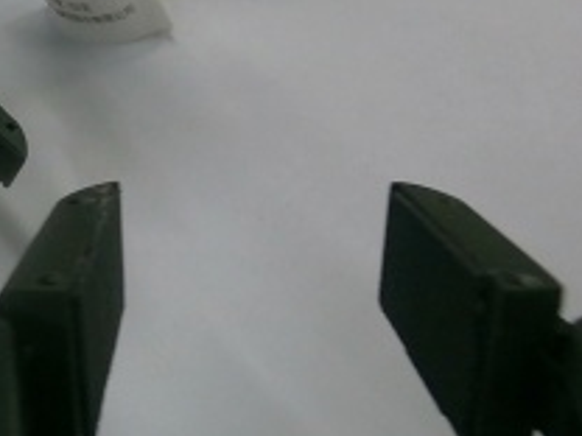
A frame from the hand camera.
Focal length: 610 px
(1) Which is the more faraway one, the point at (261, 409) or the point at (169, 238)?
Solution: The point at (169, 238).
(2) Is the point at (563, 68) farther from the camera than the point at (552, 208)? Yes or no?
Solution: Yes.
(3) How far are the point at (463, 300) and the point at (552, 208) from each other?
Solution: ~150 mm.
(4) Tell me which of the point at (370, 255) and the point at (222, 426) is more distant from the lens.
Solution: The point at (370, 255).
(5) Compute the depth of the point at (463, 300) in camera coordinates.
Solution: ~80 mm.
